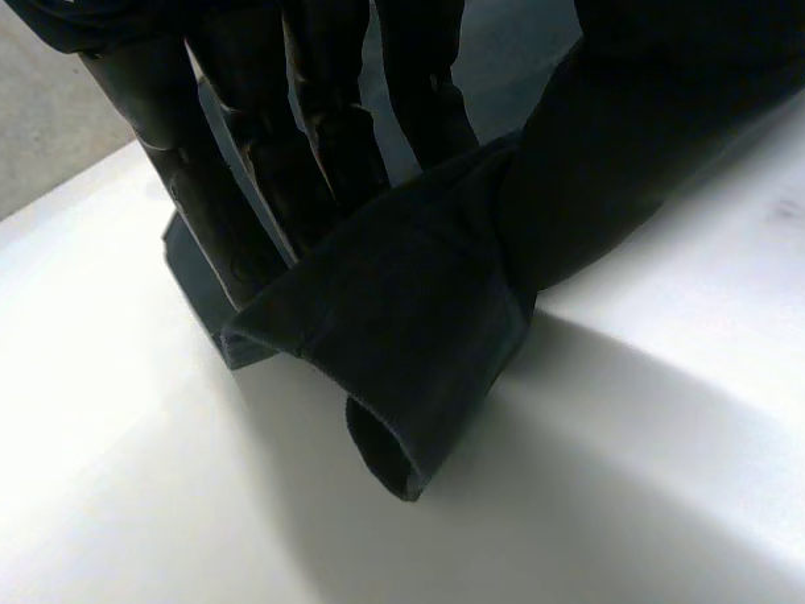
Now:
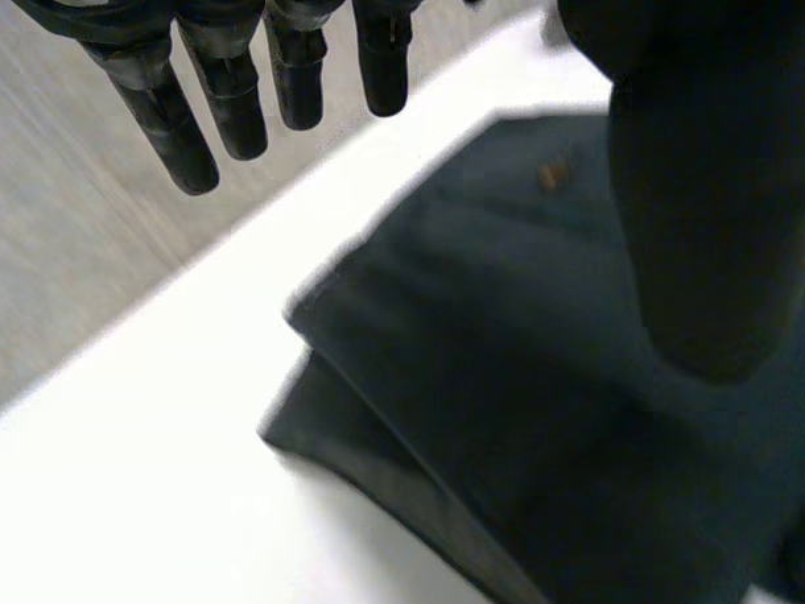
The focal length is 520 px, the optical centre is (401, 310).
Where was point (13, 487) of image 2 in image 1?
[26, 248]
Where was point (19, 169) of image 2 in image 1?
out of view
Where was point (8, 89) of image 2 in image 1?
out of view
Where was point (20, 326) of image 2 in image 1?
[24, 136]
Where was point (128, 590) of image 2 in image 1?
[148, 265]
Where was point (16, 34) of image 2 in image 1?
out of view
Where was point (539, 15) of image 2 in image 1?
out of view
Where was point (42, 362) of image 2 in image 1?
[45, 177]
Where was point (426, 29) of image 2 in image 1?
out of view
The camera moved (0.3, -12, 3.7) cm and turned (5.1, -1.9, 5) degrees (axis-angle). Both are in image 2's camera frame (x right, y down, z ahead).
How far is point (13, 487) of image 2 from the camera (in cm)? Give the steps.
In image 1: (26, 248)
Lens distortion: small
Without the rotation = (26, 248) rotated by (-5.1, 1.9, -5) degrees = (51, 327)
Disparity in y = 327 - 487 = -160 px
Pixels from centre = 327 - 310 = 17 px
Depth = (focal length * move down - pixels from centre * move ahead) / disparity = (520 * (-12) - 17 * 3.7) / (-160) = (-6240 - 62.9) / (-160) = -6302.9 / (-160) = 39.4 cm
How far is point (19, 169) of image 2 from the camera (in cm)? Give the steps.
In image 1: out of view, so can't triangulate
Estimated depth ≈ 52.0 cm
